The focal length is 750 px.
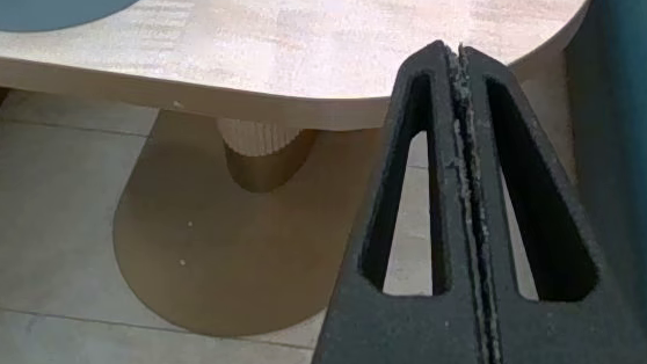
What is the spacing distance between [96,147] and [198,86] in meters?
0.901

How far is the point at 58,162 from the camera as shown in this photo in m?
1.163

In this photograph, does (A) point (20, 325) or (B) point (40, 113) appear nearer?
(A) point (20, 325)

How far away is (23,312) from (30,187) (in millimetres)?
208

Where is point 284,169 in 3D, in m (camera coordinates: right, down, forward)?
(-0.055, -0.019, 1.086)

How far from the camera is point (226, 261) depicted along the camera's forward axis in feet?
3.378

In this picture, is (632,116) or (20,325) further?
(20,325)

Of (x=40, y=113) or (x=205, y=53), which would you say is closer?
(x=205, y=53)

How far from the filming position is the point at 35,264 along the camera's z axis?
41.55 inches

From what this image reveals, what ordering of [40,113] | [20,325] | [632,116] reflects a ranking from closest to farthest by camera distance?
[632,116]
[20,325]
[40,113]

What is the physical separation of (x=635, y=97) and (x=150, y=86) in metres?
0.563

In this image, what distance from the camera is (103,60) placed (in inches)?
13.00

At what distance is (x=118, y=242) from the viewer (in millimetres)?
1057

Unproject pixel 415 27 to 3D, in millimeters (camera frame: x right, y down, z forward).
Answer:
(42, -71, 335)

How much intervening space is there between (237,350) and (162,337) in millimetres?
96

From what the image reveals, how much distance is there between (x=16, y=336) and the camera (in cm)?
99.3

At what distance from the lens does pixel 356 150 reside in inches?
44.90

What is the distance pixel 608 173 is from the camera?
765 millimetres

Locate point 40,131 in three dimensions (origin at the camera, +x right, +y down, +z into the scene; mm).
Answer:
(-441, -81, 1202)

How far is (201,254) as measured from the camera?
40.93 inches

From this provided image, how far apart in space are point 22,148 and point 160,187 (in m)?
0.243

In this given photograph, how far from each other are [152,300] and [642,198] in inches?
24.63

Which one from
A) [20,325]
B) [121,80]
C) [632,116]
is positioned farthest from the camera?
[20,325]
